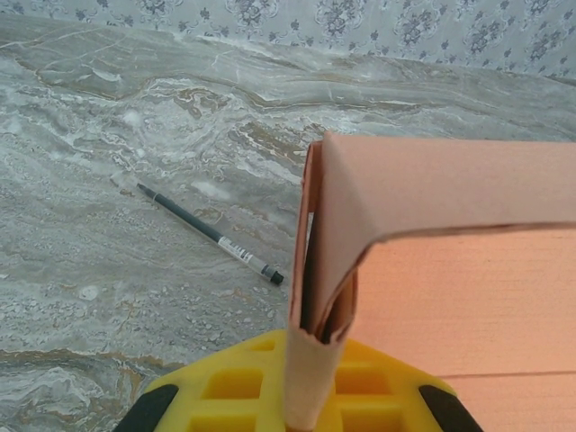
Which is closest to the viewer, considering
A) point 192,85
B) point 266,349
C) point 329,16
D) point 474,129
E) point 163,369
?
point 266,349

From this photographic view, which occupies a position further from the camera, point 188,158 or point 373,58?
point 373,58

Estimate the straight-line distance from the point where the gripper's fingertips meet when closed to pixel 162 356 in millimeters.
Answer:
143

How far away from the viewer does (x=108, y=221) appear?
25.0 cm

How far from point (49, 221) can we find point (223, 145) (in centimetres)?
14.9

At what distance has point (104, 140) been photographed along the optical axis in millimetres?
297

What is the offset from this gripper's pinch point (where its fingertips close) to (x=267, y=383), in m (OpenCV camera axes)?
(-0.006, -0.004, -0.028)

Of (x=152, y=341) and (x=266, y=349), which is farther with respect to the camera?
(x=152, y=341)

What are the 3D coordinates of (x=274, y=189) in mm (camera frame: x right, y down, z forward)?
(-16, -23, 301)

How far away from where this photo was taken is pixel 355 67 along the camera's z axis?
0.458 meters

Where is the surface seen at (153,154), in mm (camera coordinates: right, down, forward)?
(-118, -53, 298)

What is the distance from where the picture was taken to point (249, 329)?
0.734ft

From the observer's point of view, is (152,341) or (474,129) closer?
(152,341)

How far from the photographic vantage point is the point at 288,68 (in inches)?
16.70

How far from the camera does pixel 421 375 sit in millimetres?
66

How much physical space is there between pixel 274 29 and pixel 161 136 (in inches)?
9.89

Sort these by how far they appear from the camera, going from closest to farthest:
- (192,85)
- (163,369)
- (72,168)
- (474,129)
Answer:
(163,369), (72,168), (192,85), (474,129)

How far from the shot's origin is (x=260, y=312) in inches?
9.13

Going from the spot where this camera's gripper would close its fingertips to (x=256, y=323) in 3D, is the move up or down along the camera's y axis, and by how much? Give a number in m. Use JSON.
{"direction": "down", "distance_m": 0.034}

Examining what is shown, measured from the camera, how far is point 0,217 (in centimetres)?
23.7

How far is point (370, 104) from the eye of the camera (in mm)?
411

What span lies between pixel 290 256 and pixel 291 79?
23.9cm

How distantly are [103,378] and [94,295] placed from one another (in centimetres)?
5.1

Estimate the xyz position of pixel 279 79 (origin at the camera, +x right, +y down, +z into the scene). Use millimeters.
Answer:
(-15, -157, 405)

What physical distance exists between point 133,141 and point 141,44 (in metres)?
0.162

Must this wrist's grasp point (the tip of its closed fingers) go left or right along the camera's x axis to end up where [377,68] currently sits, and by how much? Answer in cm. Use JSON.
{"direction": "right", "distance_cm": 11.2}

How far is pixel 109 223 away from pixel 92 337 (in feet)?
0.267
